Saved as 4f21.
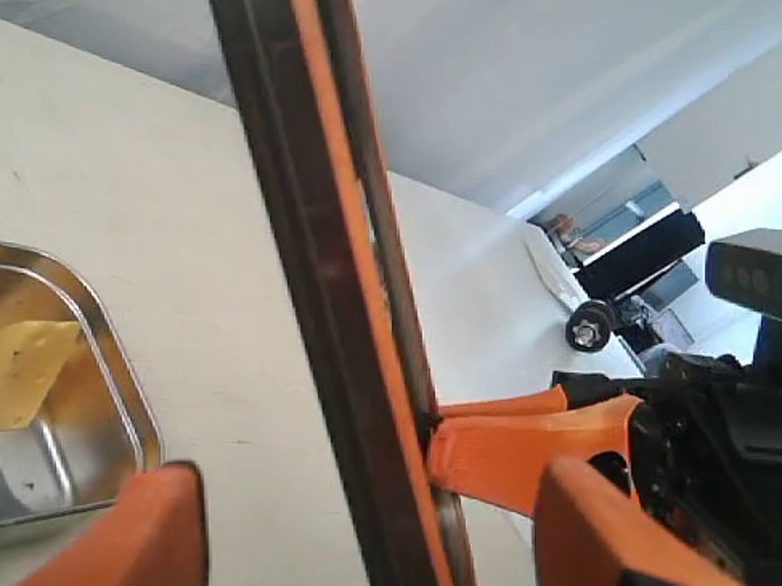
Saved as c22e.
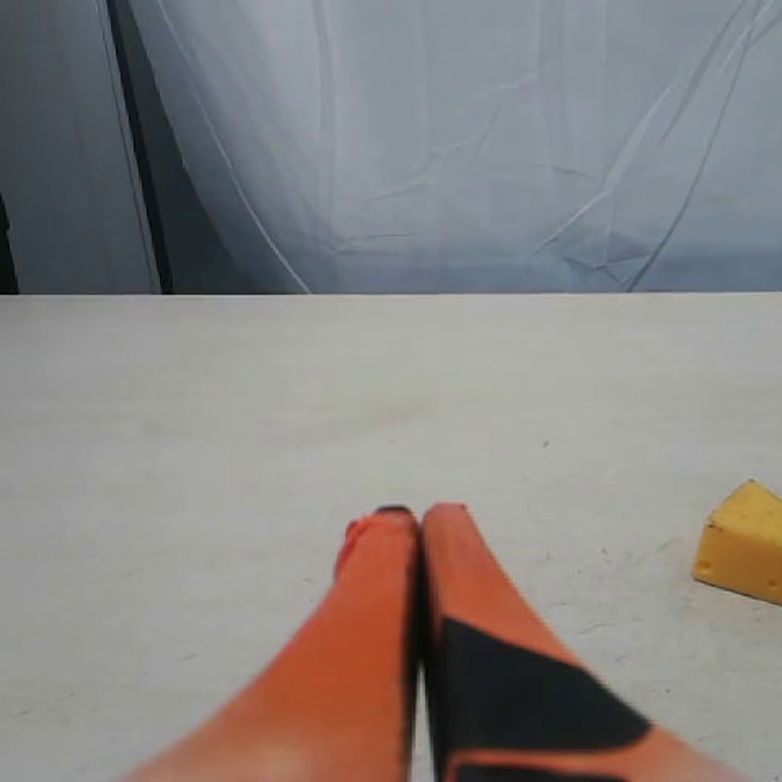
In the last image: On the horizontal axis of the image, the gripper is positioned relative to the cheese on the left.
